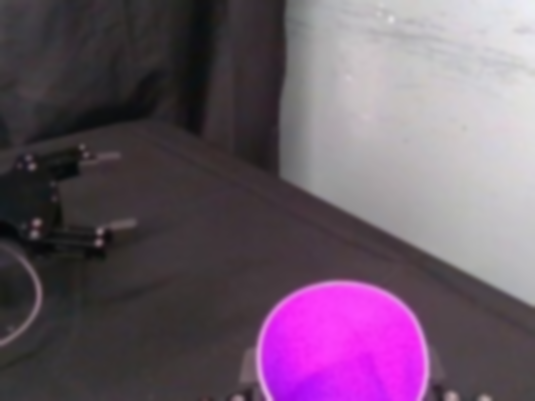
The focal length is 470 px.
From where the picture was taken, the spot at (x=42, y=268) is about 48.6 centimeters away.
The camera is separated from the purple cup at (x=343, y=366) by 18.3 centimeters.
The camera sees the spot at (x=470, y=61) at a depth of 65.4 centimeters.
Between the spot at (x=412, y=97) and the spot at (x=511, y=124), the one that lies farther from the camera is the spot at (x=412, y=97).
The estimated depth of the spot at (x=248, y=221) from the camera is 55.7 centimeters.
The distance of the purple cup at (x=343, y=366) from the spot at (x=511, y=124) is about 57.0 centimeters.
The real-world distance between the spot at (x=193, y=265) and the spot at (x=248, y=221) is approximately 9.9 centimeters.
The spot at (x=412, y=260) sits 47.7 centimeters from the camera.
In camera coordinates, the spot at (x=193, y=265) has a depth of 48.5 centimeters.
